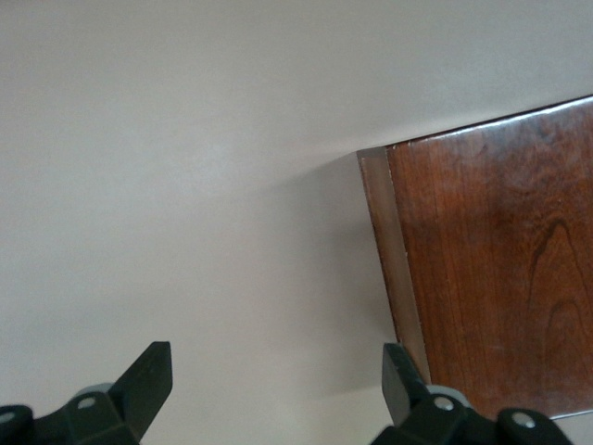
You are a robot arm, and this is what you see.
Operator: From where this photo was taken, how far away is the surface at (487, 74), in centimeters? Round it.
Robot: 54 cm
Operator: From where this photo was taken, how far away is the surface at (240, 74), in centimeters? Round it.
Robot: 55 cm
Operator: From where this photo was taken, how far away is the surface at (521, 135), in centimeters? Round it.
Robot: 35 cm
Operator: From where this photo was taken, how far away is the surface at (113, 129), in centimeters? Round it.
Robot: 57 cm
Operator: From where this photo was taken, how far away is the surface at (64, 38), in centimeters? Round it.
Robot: 54 cm
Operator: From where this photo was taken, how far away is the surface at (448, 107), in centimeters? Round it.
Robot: 55 cm
